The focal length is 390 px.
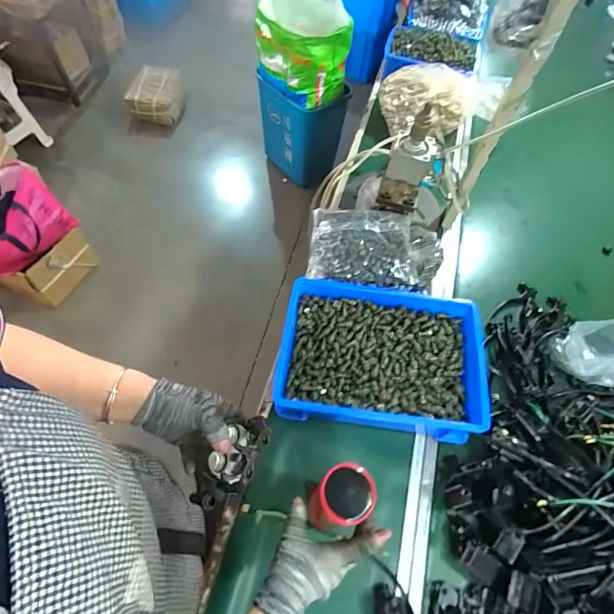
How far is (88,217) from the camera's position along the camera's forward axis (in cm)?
179.6

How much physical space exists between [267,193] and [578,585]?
193.3cm

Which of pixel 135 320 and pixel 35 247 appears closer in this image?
pixel 35 247

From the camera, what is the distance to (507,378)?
0.770m

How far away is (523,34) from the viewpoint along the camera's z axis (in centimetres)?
59.0

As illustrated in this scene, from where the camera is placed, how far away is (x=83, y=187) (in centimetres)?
189.1

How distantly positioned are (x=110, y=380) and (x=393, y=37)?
1360 millimetres

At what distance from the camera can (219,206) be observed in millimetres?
2073

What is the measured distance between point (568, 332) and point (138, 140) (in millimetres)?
2293

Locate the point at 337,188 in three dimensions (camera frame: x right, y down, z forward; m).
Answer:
(0.082, -0.317, 1.028)

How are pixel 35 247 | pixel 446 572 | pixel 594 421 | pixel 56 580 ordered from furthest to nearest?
pixel 35 247 → pixel 594 421 → pixel 446 572 → pixel 56 580

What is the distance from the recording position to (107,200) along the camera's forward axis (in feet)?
6.242

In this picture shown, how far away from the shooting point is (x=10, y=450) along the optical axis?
0.213 meters

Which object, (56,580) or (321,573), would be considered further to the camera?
(321,573)

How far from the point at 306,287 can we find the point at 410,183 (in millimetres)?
335

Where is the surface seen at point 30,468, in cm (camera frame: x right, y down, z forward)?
(-15.8, 9.2, 21.9)

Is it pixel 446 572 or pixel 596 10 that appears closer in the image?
pixel 446 572

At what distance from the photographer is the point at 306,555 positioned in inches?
16.68

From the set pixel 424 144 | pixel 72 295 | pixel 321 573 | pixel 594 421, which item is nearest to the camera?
pixel 321 573

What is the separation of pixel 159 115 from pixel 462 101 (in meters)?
1.750

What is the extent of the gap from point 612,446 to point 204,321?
4.797 feet

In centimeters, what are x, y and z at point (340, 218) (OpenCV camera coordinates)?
(6.9, -18.0, 78.4)

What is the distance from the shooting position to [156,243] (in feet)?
6.166
